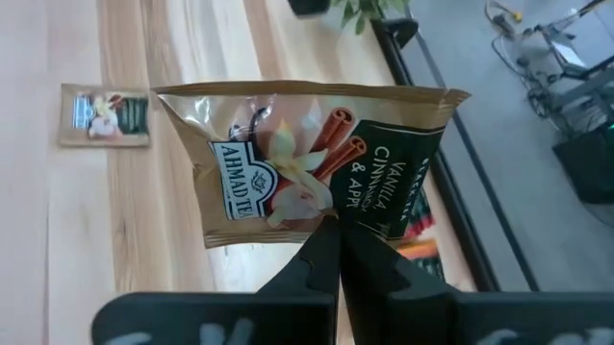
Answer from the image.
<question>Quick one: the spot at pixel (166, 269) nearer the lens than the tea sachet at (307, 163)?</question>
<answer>No</answer>
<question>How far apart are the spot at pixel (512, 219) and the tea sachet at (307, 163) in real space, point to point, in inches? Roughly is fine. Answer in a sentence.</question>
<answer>Taking depth into account, the spot at pixel (512, 219) and the tea sachet at (307, 163) are 84 inches apart.</answer>
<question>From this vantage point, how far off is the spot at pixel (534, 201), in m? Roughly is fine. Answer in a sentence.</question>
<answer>From the lens, the spot at pixel (534, 201) is about 1.99 metres away.</answer>
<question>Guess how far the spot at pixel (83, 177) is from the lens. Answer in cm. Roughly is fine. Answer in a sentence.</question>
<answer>The z-distance from the camera to the spot at pixel (83, 177) is 28 centimetres.</answer>
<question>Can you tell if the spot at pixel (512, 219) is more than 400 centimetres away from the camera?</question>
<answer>No</answer>
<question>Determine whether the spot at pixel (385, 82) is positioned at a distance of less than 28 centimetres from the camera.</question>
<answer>No</answer>
